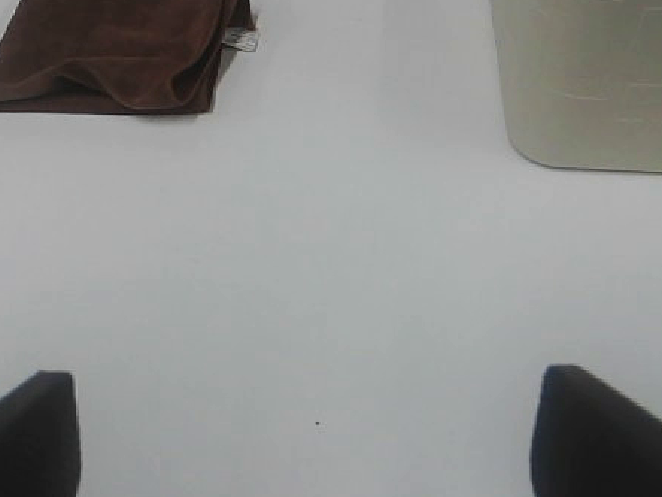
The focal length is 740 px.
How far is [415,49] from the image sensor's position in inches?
21.96

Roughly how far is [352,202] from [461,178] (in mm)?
72

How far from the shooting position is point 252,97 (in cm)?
52.8

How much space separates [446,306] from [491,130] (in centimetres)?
14.7

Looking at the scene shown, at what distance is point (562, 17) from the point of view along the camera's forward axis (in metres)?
0.379

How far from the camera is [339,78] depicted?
0.538m

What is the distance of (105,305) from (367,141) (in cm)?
20.0

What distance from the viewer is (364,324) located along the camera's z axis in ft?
1.341

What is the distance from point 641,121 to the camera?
1.392 feet

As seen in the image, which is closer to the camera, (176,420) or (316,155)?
(176,420)

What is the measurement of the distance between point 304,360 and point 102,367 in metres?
0.108

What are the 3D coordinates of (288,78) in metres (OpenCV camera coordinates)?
(-0.031, -0.124, 0.539)

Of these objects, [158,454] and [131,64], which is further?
[131,64]

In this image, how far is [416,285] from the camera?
0.424 metres

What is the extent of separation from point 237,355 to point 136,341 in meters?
0.057

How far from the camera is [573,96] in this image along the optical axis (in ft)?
1.363

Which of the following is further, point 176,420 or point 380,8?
point 380,8

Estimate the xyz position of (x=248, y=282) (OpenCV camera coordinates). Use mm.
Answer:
(-48, 20, 428)

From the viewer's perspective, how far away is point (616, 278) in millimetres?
424

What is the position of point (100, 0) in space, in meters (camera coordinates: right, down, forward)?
(-0.178, -0.191, 0.569)

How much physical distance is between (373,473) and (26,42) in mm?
402
